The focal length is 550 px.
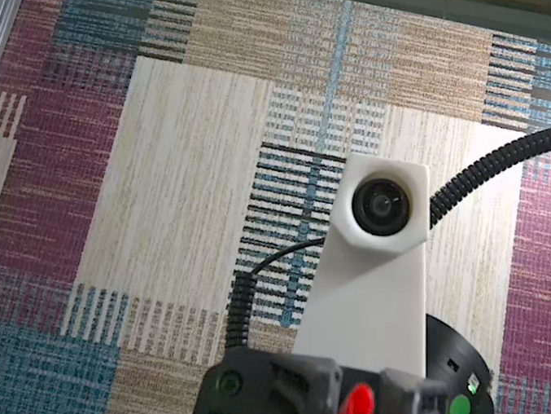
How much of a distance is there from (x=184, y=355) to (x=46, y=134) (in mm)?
338

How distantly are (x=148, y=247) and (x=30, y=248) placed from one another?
6.02 inches

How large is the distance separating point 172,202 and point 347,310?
23.06 inches

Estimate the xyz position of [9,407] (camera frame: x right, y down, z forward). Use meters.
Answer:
(-0.315, 0.224, 0.756)

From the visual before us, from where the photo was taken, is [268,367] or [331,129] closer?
[268,367]

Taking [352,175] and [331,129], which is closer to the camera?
[352,175]

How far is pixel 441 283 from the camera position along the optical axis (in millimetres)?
694

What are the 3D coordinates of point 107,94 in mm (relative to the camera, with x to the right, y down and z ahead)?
(-226, -150, 793)

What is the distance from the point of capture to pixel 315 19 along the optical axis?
75.6 cm

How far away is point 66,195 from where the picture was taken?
782mm

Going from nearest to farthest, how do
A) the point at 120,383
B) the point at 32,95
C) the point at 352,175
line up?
the point at 352,175 → the point at 120,383 → the point at 32,95

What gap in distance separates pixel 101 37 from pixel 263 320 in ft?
1.425

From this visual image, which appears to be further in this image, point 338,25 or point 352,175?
point 338,25

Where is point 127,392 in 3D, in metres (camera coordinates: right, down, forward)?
(-0.173, 0.208, 0.735)

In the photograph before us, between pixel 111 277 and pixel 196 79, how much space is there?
267 millimetres

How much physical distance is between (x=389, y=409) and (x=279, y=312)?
557 mm

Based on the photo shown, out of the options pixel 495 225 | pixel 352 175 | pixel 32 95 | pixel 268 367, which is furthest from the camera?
pixel 32 95

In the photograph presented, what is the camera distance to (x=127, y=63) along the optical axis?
31.23 inches

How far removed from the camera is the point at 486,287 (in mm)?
685

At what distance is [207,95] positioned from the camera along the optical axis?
2.516ft

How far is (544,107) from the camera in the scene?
0.698 m

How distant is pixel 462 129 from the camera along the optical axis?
0.708 meters

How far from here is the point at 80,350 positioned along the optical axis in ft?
2.463
